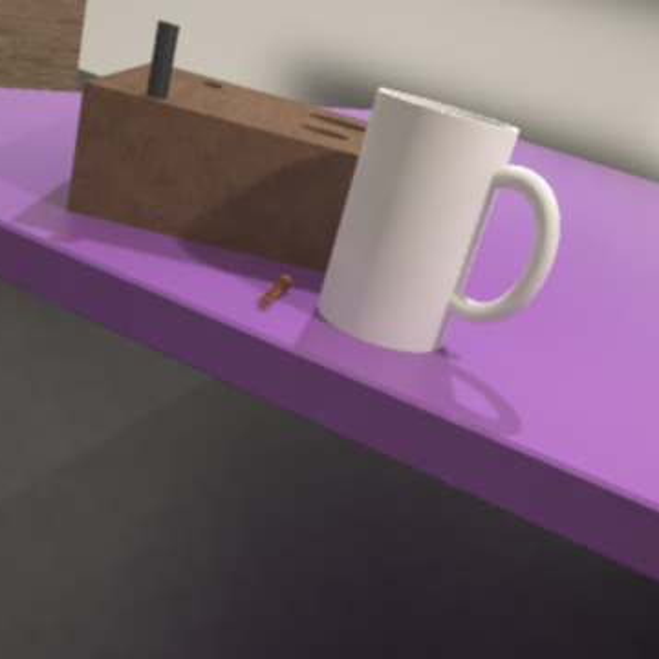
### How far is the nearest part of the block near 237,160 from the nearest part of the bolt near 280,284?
4.3 cm

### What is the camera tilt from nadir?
68°

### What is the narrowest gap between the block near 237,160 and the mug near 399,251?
2.4 cm

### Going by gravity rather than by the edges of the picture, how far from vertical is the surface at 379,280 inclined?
0°

